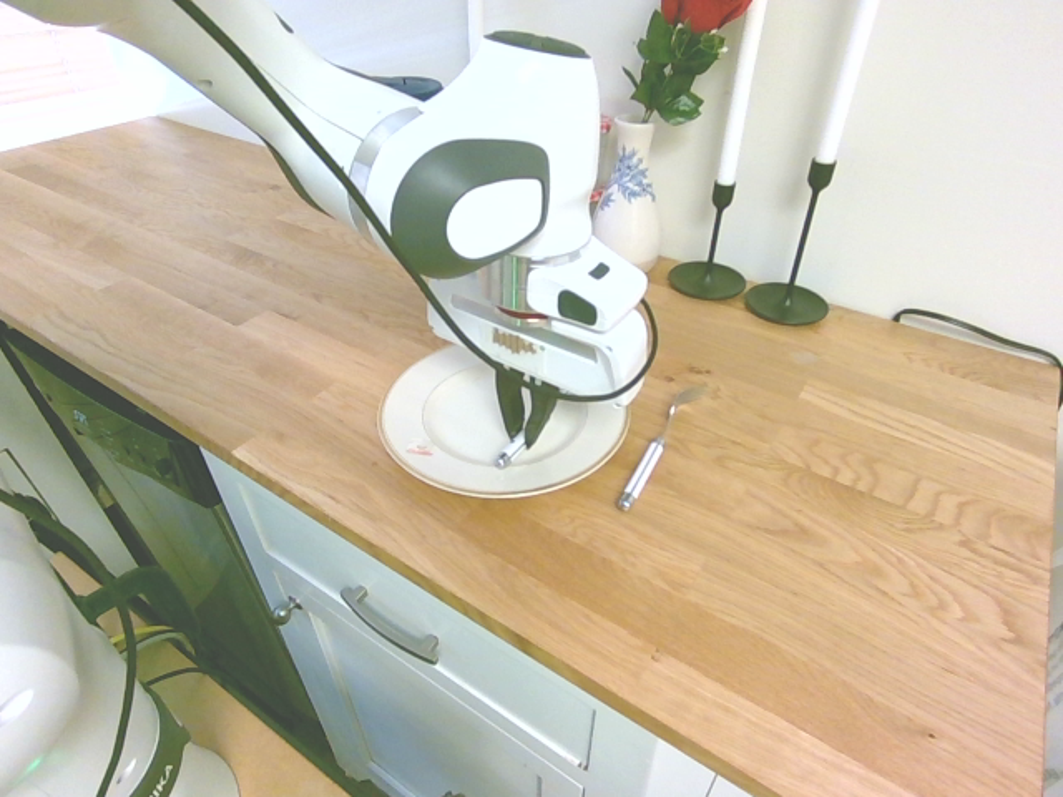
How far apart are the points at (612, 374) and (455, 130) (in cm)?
21.0
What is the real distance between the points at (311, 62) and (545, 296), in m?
0.206
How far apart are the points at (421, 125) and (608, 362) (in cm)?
21.1
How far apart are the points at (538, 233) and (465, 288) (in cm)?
13.8
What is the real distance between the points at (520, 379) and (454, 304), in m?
0.087
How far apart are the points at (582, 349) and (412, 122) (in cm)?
20.8
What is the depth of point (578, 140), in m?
0.412
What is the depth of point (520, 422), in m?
0.610
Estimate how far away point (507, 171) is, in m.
0.367
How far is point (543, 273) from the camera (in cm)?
46.1
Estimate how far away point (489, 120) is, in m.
0.372
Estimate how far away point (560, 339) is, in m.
0.510
